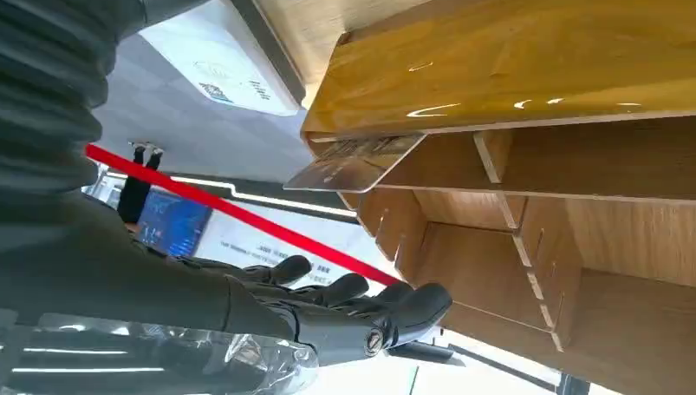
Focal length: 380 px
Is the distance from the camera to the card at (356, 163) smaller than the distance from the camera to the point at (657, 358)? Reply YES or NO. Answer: YES
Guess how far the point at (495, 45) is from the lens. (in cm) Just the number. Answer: 13.2
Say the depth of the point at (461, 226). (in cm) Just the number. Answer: 26.1
